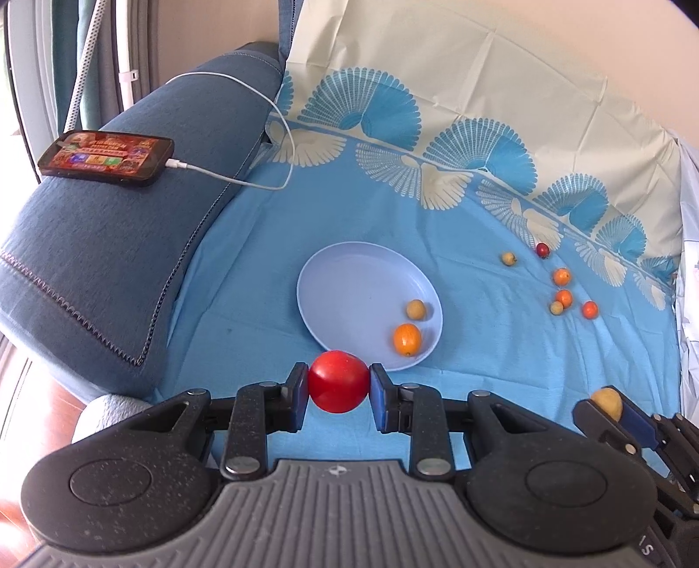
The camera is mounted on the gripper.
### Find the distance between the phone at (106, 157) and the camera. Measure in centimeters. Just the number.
24.2

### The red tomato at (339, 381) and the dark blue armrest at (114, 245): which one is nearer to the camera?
red tomato

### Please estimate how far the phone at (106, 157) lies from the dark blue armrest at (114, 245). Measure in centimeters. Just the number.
10.1

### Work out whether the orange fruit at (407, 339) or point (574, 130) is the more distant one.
point (574, 130)

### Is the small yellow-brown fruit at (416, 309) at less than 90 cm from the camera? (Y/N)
Y

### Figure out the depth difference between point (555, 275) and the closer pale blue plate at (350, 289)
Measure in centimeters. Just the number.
12.2

